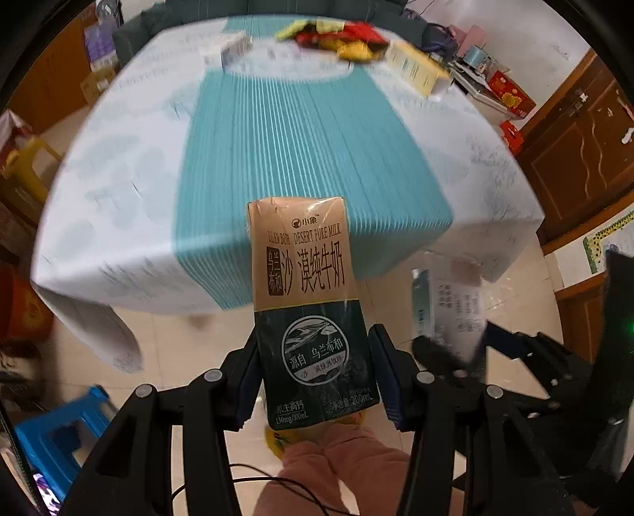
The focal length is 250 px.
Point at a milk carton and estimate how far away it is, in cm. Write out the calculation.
Location: (305, 278)
Opposite edges: (255, 326), (361, 307)
Size in the image = √((361 - 255)² + (326 - 307)²) = 108 px
Real size ≈ 4.5 cm
Depth = focal length × real size / size in the image = 250 × 4.5 / 108 = 10.4 cm
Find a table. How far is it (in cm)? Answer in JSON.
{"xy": [118, 190], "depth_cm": 14.4}
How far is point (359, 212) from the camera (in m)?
0.17
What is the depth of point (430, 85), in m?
0.26
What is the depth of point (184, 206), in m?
0.15
